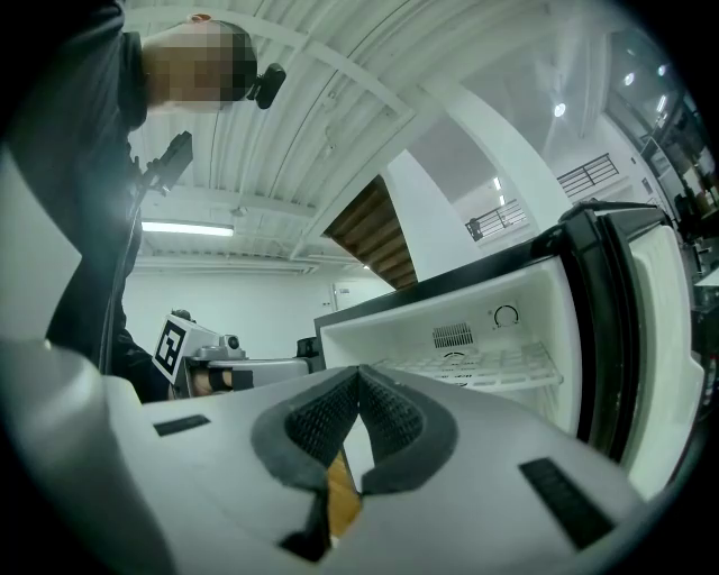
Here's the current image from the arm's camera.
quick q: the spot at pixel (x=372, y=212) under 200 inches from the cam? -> Yes
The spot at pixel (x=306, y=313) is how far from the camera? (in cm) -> 343.8 centimetres
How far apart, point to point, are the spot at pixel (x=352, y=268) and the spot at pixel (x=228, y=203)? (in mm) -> 3236 millimetres
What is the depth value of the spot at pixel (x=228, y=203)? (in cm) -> 154.8 centimetres
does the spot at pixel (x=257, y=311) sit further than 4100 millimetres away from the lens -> No
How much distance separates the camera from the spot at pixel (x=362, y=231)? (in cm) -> 263.3 centimetres
